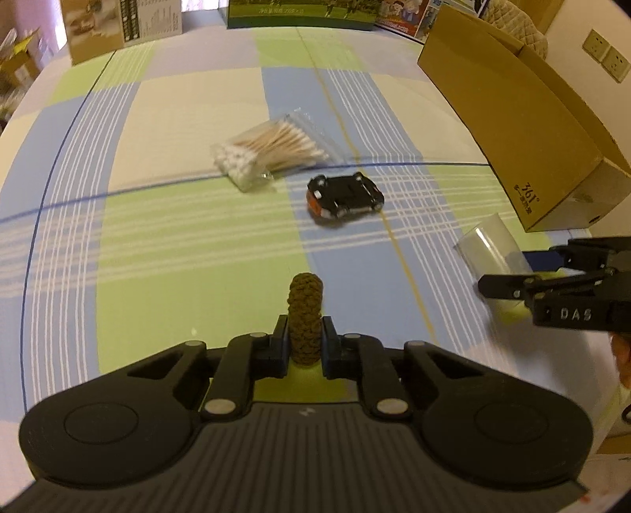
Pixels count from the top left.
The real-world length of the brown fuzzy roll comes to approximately 4.4 centimeters.
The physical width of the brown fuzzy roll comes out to 1.5 centimeters.
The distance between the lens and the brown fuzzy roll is 13.7 centimeters.
